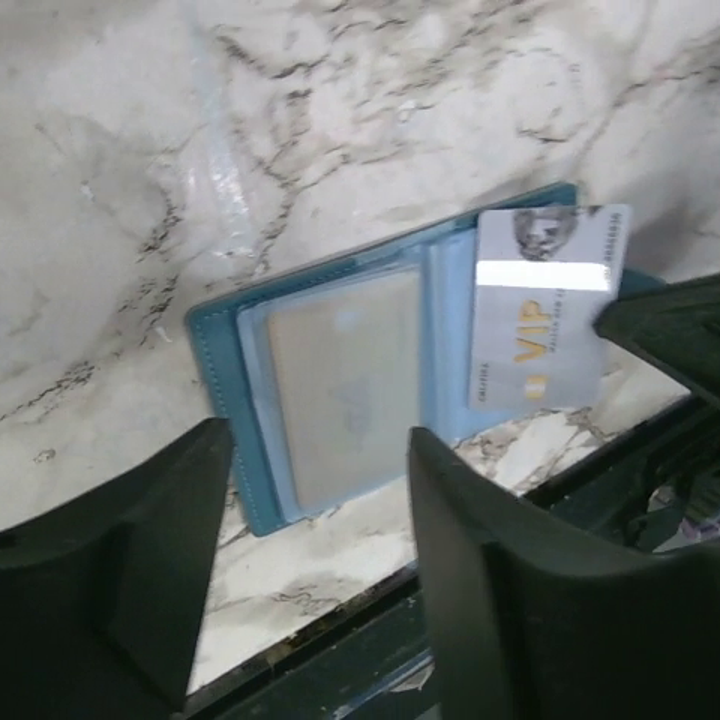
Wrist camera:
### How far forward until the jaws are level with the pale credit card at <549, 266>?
0.087 m ahead.

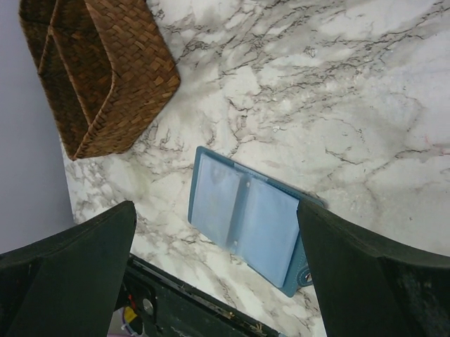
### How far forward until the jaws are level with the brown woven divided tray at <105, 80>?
0.245 m ahead.

